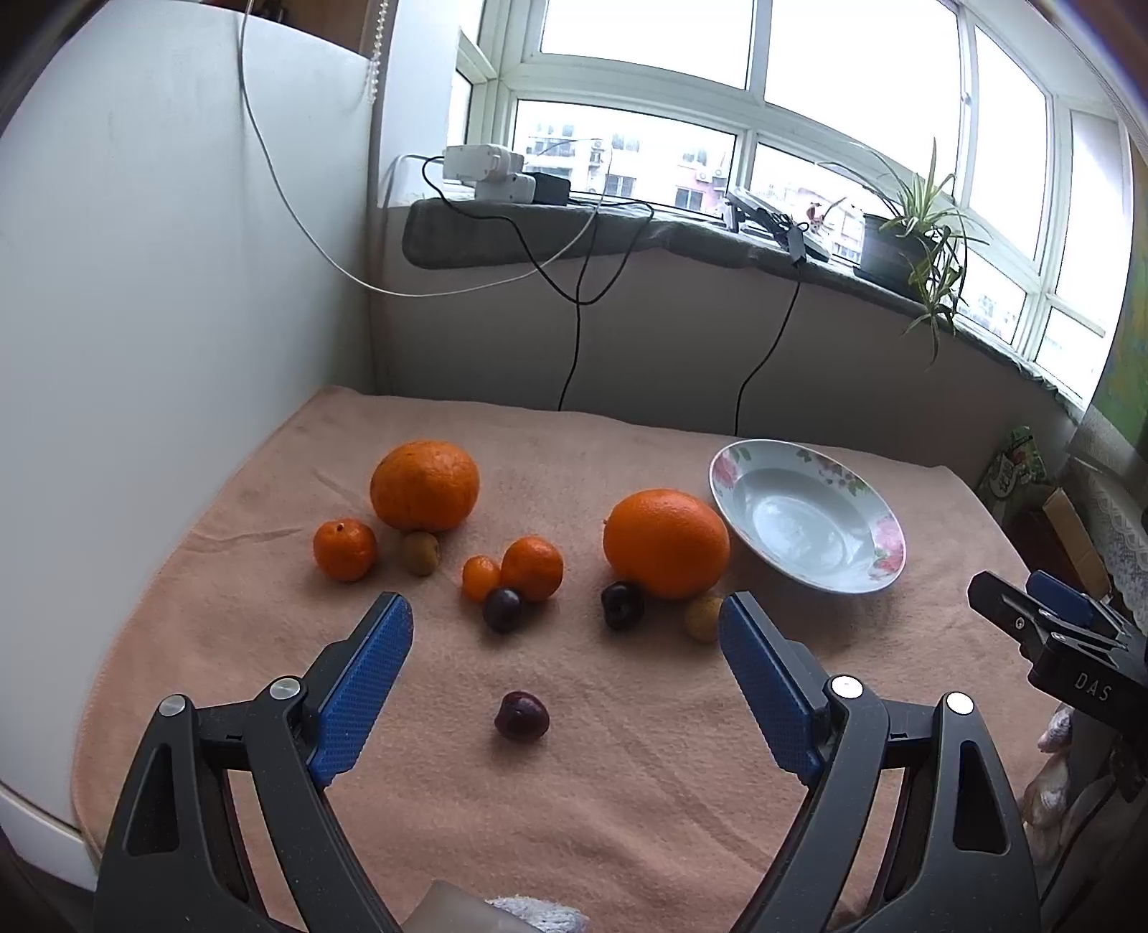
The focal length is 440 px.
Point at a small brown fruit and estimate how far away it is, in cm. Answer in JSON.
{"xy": [420, 545], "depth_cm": 25.2}
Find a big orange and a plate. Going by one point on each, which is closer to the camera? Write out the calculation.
Big orange: at (664, 539), depth: about 23.4 cm
Plate: at (798, 507), depth: about 34.1 cm
Comparison: 23.4 < 34.1
Closer: big orange
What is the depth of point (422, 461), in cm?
25.3
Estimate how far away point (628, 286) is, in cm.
47.9
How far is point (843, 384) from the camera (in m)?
0.540
